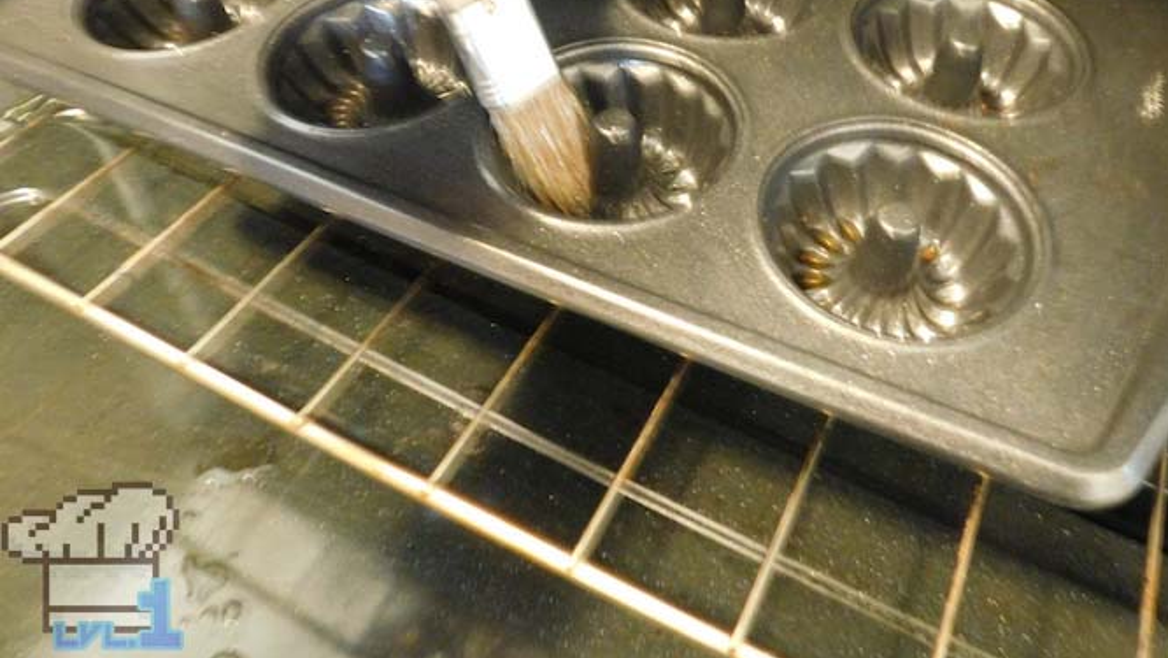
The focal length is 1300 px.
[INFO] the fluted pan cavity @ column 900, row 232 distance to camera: 311 mm
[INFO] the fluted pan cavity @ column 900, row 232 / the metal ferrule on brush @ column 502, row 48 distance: 104 mm
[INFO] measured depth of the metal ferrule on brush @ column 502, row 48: 302 mm
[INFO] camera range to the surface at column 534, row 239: 286 mm
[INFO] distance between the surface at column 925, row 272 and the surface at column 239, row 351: 179 mm
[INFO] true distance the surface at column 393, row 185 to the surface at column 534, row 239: 37 mm
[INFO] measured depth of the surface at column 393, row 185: 298 mm
